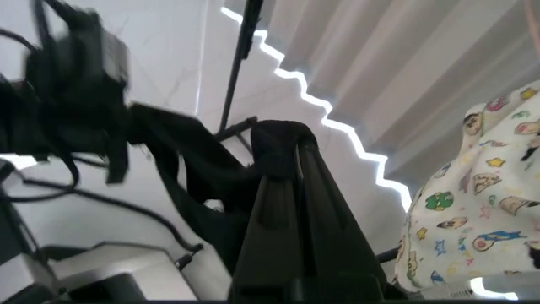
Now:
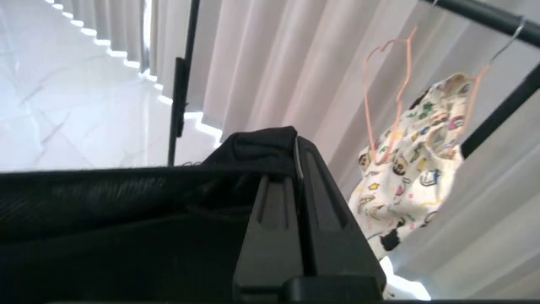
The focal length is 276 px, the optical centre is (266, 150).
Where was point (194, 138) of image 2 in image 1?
[254, 61]
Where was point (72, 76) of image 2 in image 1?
out of view
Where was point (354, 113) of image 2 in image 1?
[460, 55]
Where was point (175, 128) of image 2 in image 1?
[243, 48]
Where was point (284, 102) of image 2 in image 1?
[368, 29]
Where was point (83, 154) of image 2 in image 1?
[141, 64]
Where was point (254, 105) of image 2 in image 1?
[328, 29]
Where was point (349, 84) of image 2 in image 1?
[467, 13]
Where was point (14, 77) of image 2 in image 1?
out of view
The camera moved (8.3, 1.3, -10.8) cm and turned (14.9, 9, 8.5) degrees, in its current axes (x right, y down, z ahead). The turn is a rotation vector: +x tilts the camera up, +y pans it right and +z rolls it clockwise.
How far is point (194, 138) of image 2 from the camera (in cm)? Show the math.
In image 1: (254, 61)
Lens distortion: small
With the camera's turn undone = (254, 61) rotated by (-14.9, -9, -8.5) degrees = (204, 140)
Parallax in x = 204 - 194 = 10 px
Pixels from centre = 204 - 266 = -62 px
Depth = (focal length × move right - pixels from centre × move ahead) / parallax = (276 × 8.3 - (-62) × (-10.8)) / 10 = (2290.8 - 669.6) / 10 = 1621.2 / 10 = 162.1 cm
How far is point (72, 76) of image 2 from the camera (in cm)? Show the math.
In image 1: out of view, so can't triangulate
Depth ≈ 176.1 cm
